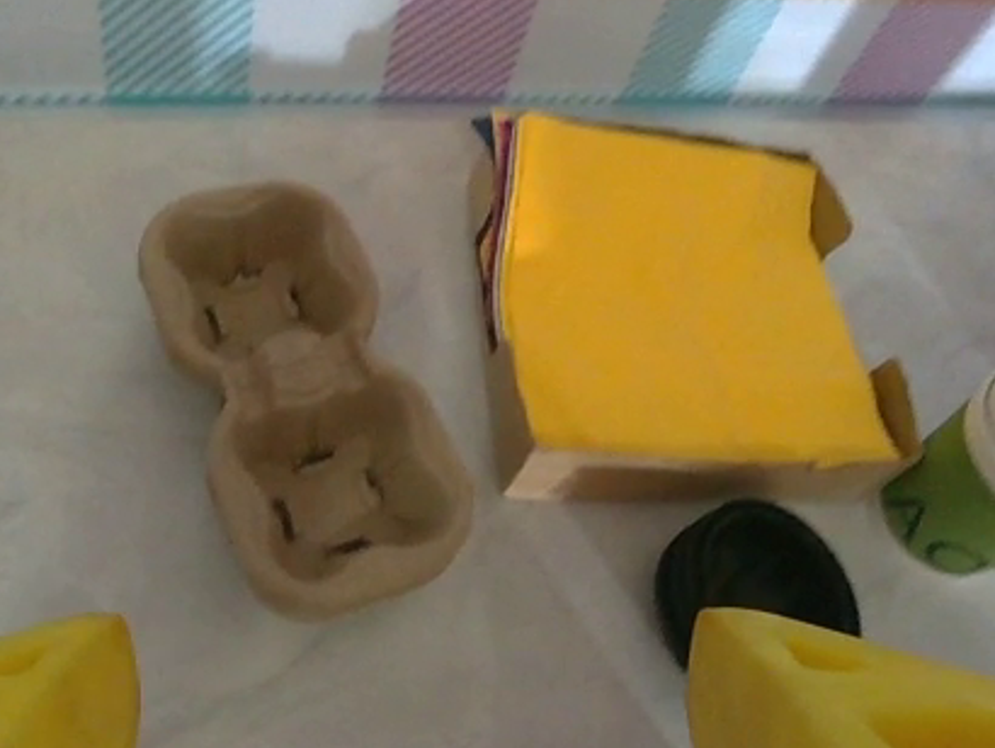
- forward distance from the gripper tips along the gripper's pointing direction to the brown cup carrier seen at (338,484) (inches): 11.8
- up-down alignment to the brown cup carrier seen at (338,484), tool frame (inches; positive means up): -7.9
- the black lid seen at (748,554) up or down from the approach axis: down
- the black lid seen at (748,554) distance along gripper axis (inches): 11.4
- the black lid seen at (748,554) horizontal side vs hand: right
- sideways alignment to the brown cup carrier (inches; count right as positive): -1.2
